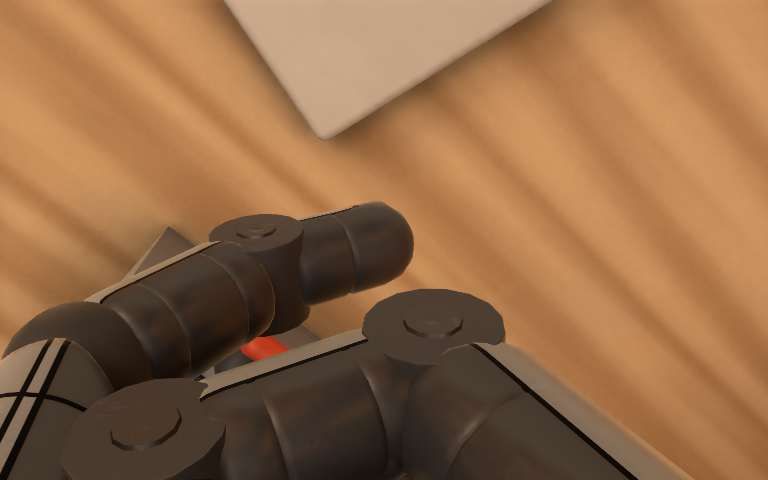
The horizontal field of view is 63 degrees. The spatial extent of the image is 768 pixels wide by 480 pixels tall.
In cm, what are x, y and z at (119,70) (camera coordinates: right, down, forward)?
(-10.0, -6.4, 23.7)

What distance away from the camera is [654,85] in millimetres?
245

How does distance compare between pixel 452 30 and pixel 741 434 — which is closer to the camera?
pixel 452 30

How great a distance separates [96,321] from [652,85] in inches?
9.03

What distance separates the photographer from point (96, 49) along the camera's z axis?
23.3 cm

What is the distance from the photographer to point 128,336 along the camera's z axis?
0.081 metres

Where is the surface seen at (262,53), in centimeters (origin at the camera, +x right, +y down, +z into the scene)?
(-4.3, -6.6, 22.0)

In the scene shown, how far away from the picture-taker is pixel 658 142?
254 millimetres

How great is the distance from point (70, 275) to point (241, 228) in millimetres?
202

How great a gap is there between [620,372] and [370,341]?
26.2 cm

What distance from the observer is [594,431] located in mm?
58

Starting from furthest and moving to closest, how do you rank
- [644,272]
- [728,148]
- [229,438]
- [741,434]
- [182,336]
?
[741,434], [644,272], [728,148], [182,336], [229,438]

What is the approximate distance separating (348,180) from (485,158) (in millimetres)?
57

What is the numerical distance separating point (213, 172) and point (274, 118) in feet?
0.113

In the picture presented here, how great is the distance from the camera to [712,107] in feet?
0.817

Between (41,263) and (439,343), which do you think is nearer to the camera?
(439,343)

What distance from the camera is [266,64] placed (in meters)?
0.237

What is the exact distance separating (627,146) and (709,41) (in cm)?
4.8

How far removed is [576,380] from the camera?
30.4cm

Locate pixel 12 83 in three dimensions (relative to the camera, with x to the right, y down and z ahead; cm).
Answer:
(-14.2, -6.0, 23.8)

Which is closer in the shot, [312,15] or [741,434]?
[312,15]

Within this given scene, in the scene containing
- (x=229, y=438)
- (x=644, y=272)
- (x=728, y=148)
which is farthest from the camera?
(x=644, y=272)

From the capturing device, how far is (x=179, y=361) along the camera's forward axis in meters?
0.085
